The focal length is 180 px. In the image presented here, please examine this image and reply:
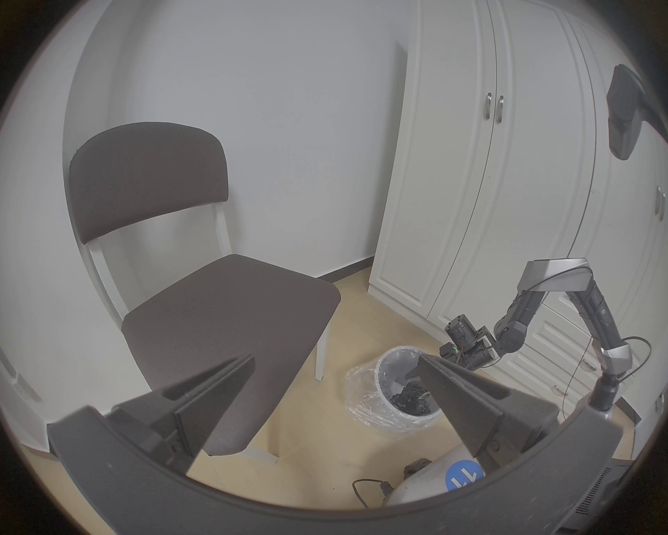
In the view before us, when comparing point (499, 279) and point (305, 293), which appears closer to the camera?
point (305, 293)

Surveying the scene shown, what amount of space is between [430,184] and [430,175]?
4.0cm

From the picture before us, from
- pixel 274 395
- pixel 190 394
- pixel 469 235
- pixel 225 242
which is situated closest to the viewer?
pixel 190 394

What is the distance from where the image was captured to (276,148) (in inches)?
22.88

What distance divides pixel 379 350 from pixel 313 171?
85.9 centimetres

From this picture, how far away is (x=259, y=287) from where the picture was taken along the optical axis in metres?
0.384

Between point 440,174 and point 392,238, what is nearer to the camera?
point 440,174

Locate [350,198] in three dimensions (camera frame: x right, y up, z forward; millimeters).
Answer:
(96, 388, 960)

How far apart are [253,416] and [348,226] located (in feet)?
3.292

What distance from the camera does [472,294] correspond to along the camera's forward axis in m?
0.641

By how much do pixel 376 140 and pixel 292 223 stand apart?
2.249 ft

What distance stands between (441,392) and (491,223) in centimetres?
74.0

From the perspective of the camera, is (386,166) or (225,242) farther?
(386,166)

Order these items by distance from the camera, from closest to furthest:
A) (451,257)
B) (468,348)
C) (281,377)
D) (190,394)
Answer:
1. (190,394)
2. (281,377)
3. (468,348)
4. (451,257)

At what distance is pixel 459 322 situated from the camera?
0.338m

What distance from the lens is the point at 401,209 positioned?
0.797 metres

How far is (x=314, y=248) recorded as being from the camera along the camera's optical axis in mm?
949

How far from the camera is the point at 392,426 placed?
356 millimetres

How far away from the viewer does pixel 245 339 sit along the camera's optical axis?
26.3 centimetres

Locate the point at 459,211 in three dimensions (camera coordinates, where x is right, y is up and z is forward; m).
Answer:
(0.500, 0.225, 0.603)

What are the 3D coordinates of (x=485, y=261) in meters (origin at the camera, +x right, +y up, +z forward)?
(0.598, 0.026, 0.573)

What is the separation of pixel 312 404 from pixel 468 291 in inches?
30.03

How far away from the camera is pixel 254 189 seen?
1.986 feet
